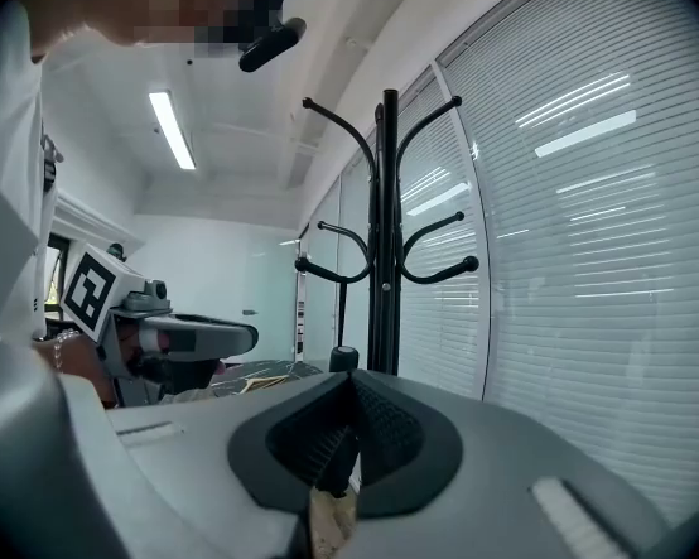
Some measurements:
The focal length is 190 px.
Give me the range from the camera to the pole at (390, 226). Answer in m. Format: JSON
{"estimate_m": 0.29}
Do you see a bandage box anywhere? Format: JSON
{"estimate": false}
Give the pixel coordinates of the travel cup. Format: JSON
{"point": null}
